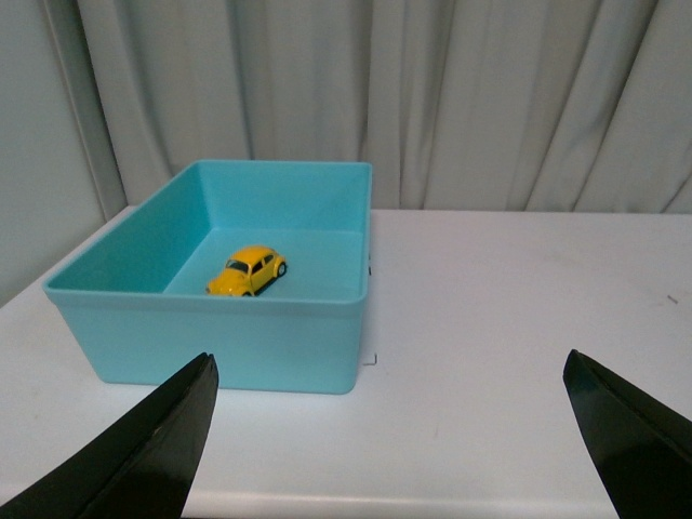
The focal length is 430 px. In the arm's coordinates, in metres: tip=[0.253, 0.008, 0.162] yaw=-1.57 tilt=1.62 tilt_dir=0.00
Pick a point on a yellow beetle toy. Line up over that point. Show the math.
Yellow beetle toy: at (250, 270)
Where the gripper would land: below the image
Gap right in the image ~ -0.106 m
Gap up in the image ~ 0.332 m
Image right, in the arm's axes = (cos(yaw), sin(yaw)) = (cos(-1.57), sin(-1.57)) = (0.001, -1.000)
Image up, in the arm's axes = (-sin(yaw), cos(yaw)) = (1.000, 0.001)
Move = gap right * image right + gap up * image up = -0.106 * (0.001, -1.000) + 0.332 * (1.000, 0.001) = (0.332, 0.106) m
Target = tip + move = (0.253, 0.008) + (0.332, 0.106) = (0.585, 0.114) m
Length of the move = sqrt(0.332**2 + 0.106**2) = 0.349 m
Lined up to begin with (within 0.02 m)? 0.349 >= 0.02, so no
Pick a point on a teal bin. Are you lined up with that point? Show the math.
Teal bin: at (217, 346)
Where the gripper would land: below the image
Gap right in the image ~ -0.104 m
Gap up in the image ~ 0.189 m
Image right, in the arm's axes = (cos(yaw), sin(yaw)) = (cos(-1.57), sin(-1.57)) = (0.001, -1.000)
Image up, in the arm's axes = (-sin(yaw), cos(yaw)) = (1.000, 0.001)
Move = gap right * image right + gap up * image up = -0.104 * (0.001, -1.000) + 0.189 * (1.000, 0.001) = (0.189, 0.104) m
Target = tip + move = (0.253, 0.008) + (0.189, 0.104) = (0.442, 0.112) m
Length of the move = sqrt(0.189**2 + 0.104**2) = 0.216 m
Lined up (within 0.02 m)? 0.216 >= 0.02, so no
